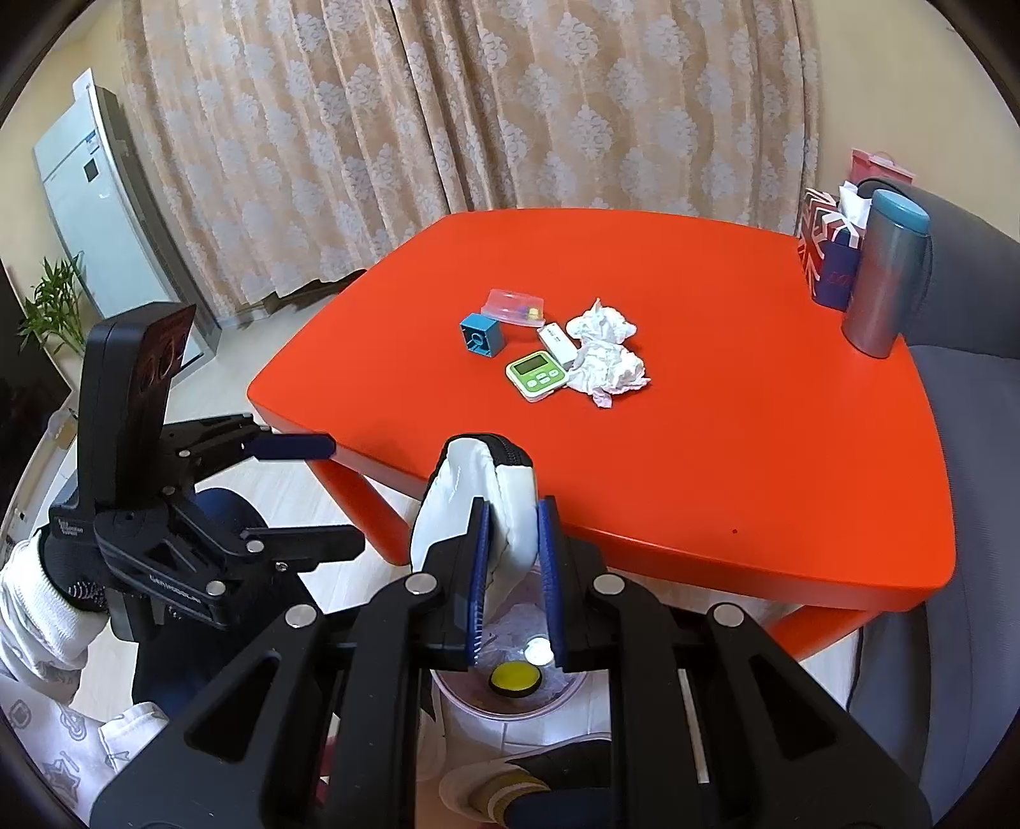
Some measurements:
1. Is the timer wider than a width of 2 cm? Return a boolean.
true
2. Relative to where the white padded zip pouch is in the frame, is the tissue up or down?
up
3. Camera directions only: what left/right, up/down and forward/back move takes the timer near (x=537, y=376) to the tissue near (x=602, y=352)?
4.7 cm right, then 1.6 cm up, then 2.8 cm back
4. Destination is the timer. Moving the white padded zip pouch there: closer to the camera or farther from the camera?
farther
